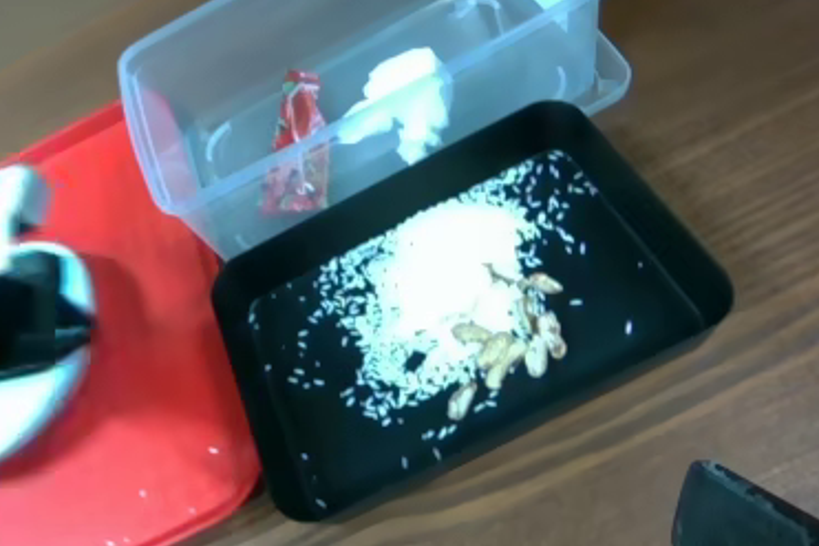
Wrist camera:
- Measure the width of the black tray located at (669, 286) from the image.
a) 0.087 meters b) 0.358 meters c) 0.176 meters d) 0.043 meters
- c
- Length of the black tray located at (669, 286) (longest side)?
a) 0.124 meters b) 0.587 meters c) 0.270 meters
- c
